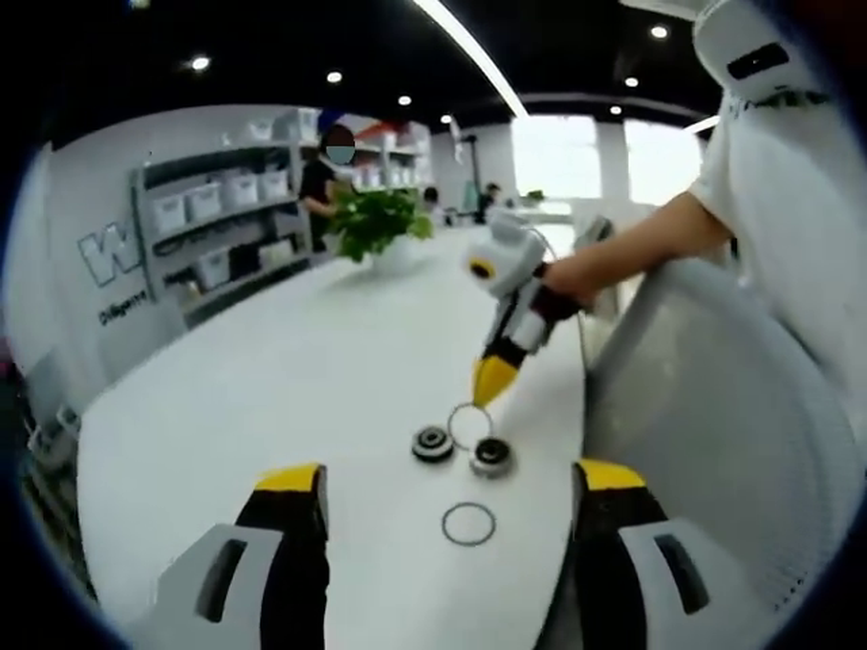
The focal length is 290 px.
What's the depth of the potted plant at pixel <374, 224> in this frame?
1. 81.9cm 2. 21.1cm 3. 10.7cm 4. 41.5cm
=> 1
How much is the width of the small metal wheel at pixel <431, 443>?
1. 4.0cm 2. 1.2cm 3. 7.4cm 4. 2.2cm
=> 1
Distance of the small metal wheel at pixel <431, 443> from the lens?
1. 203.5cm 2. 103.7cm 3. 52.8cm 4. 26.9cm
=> 4
